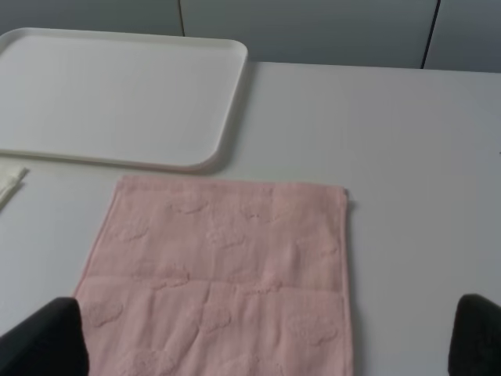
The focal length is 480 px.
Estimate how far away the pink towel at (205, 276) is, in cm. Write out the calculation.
Physical size ≈ 23.7 cm
Opposite edges: (83, 276), (347, 276)
Size in the image = 347 - 83 = 264 px
Distance from the camera = focal length * physical size / size in the image = 480 * 23.7 / 264 = 43.1 cm
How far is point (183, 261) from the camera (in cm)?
44.0
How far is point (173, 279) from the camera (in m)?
0.427
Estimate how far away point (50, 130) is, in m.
0.579
